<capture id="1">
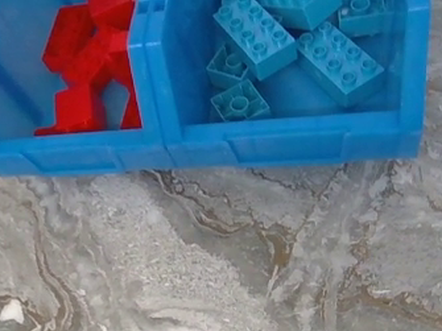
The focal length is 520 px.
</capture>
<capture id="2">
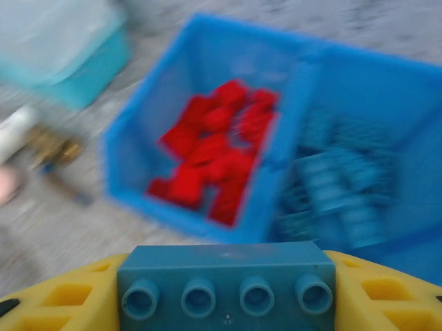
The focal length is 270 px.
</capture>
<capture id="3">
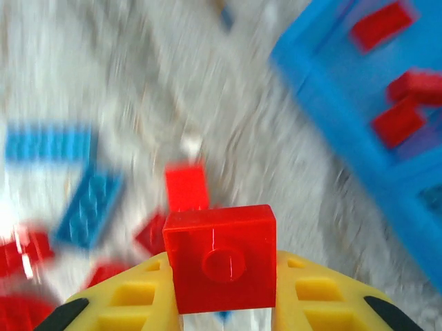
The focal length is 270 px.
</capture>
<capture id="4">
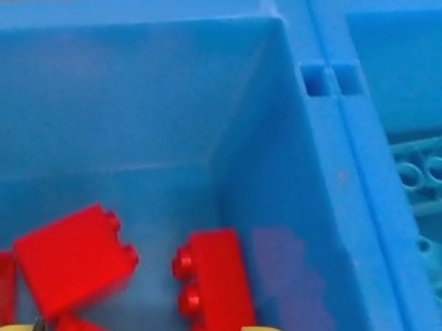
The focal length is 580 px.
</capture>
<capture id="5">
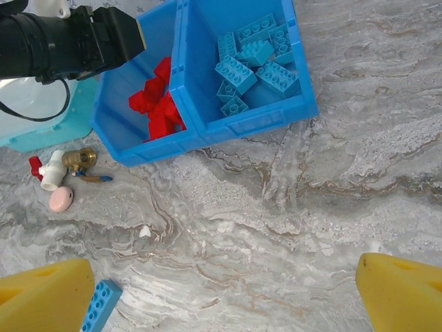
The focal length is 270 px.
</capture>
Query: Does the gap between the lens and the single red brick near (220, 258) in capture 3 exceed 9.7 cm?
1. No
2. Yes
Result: 1.
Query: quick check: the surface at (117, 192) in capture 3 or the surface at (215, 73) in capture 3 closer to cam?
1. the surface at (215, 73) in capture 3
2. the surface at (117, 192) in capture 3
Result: 2.
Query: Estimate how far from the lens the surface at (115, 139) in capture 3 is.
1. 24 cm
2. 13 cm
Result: 1.
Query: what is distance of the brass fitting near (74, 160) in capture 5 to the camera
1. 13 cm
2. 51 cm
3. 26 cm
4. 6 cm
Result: 2.
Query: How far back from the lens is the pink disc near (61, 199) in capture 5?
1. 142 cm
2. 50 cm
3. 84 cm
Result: 2.
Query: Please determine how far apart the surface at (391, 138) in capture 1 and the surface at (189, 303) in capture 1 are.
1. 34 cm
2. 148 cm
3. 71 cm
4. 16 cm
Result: 4.
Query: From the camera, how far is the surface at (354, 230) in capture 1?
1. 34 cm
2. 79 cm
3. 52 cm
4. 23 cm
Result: 1.
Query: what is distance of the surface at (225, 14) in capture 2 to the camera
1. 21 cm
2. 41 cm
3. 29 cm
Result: 2.
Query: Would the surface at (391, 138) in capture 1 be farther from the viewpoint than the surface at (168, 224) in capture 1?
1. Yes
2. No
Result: 2.
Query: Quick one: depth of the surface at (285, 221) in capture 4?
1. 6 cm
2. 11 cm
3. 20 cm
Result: 3.
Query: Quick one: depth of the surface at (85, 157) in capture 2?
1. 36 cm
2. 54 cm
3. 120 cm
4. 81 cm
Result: 1.
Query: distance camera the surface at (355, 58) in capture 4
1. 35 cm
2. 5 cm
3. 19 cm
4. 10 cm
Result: 3.
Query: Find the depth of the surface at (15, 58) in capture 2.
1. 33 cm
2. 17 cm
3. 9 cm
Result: 1.
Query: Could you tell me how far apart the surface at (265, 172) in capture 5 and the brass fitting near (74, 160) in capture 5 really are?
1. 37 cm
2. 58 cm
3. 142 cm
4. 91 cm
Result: 1.
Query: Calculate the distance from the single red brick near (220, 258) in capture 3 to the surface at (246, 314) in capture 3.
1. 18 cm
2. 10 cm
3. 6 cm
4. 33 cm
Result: 1.
